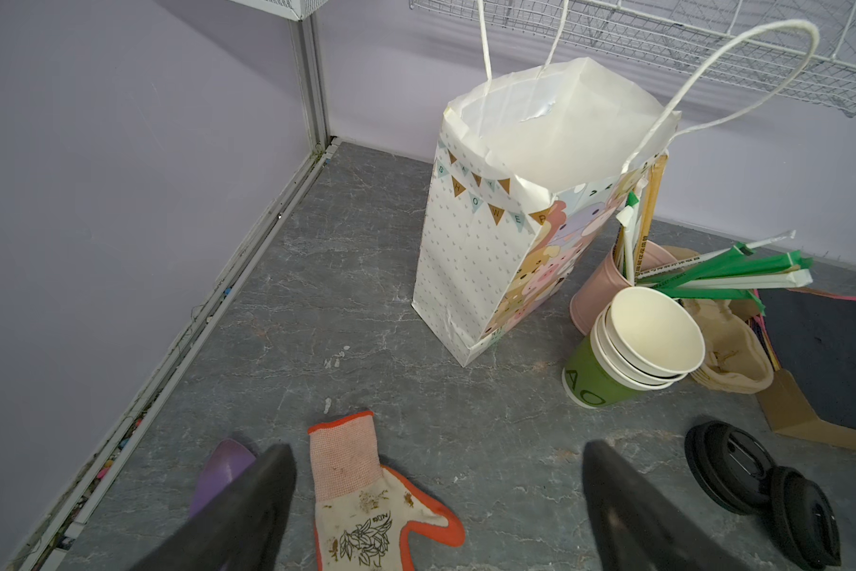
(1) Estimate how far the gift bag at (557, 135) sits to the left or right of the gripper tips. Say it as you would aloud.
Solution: sixteen centimetres to the right
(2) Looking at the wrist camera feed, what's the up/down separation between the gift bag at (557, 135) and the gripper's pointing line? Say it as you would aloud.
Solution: six centimetres up
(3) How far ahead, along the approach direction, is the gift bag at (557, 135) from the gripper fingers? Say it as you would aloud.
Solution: thirty-seven centimetres
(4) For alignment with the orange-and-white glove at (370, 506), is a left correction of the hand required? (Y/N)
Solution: Y
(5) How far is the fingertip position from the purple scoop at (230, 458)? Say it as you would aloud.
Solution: thirty-two centimetres
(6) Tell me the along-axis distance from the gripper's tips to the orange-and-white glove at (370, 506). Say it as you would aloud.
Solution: twelve centimetres
